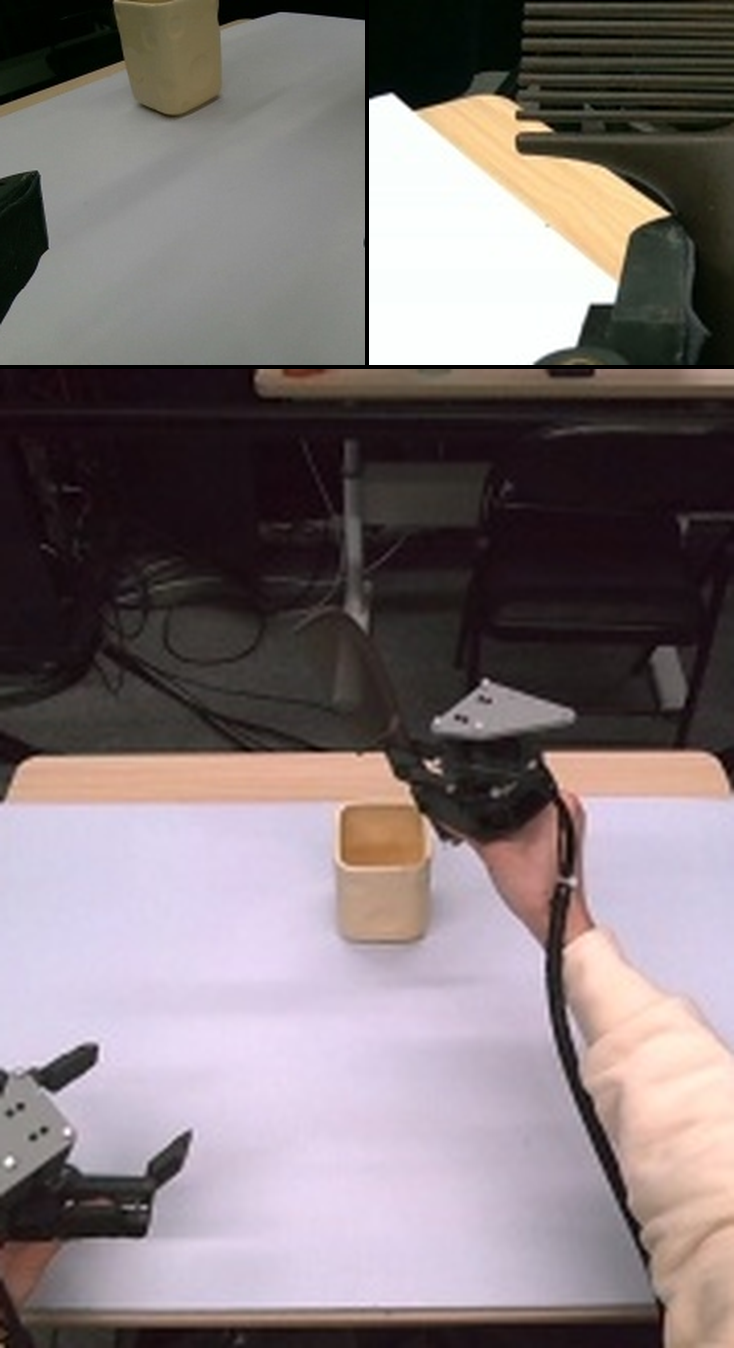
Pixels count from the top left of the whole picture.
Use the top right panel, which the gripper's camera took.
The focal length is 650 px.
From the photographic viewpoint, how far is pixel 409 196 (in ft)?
1.49

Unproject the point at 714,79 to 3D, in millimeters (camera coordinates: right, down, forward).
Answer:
(24, -15, 94)

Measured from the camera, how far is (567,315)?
0.37 m

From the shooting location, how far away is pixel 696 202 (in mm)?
93

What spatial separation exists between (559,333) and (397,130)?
231 mm

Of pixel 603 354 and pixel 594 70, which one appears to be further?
pixel 594 70

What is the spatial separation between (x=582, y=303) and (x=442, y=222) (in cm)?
11.1

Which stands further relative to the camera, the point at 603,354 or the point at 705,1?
the point at 705,1

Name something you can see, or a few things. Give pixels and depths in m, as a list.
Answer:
- dark comb (717, 67): 0.094 m

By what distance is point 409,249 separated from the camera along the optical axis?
1.349ft

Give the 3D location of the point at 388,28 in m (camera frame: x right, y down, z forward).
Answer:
(-0.232, -0.227, 1.060)

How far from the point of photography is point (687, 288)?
81mm

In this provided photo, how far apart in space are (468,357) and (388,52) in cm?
81.0

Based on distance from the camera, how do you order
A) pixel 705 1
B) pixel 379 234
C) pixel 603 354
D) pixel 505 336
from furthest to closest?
pixel 379 234 > pixel 505 336 > pixel 705 1 > pixel 603 354

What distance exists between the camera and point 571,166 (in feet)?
1.63

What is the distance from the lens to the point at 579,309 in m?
0.37

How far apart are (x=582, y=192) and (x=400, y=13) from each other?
0.69 meters

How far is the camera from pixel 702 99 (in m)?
0.10
